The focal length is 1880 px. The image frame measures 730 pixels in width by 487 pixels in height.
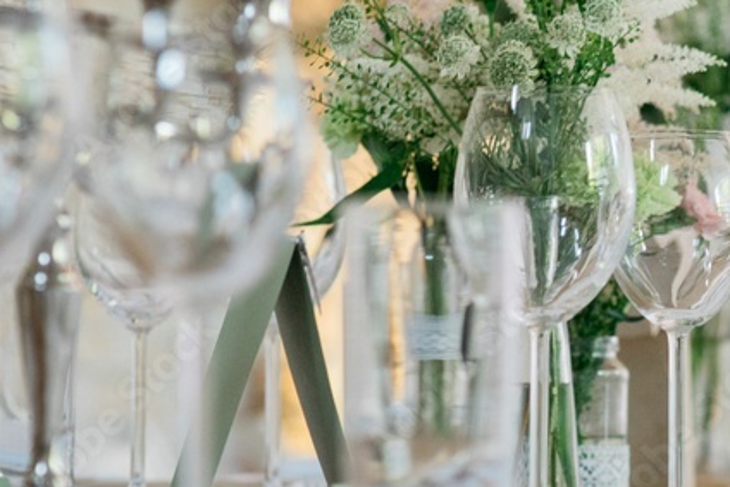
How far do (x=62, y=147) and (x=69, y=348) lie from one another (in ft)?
1.04

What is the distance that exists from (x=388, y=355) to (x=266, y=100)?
11cm

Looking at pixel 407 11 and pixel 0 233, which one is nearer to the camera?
pixel 0 233

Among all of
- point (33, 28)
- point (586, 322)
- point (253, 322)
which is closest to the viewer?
point (33, 28)

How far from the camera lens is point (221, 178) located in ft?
2.47

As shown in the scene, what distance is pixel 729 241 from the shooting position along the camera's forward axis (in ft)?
3.89

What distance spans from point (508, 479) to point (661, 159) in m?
0.52

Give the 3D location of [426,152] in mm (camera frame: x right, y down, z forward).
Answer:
(43, -64, 1323)

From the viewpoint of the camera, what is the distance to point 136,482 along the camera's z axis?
1.25m

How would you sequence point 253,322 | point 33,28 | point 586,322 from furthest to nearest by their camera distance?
point 586,322, point 253,322, point 33,28

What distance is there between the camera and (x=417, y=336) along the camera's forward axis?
2.49 ft

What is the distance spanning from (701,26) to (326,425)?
76 cm

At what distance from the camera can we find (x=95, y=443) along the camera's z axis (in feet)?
12.1

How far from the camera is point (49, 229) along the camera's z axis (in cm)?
105

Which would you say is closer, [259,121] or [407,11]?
[259,121]

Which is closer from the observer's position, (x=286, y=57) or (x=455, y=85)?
(x=286, y=57)

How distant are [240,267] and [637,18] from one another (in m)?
0.59

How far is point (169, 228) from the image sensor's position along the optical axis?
75 cm

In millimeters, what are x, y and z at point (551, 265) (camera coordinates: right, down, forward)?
(110, 13, 1107)

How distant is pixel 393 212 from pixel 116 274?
1.31ft

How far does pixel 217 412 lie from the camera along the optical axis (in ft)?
3.82

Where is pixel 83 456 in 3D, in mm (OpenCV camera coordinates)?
(-419, 319, 2901)

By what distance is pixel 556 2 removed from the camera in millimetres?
1290
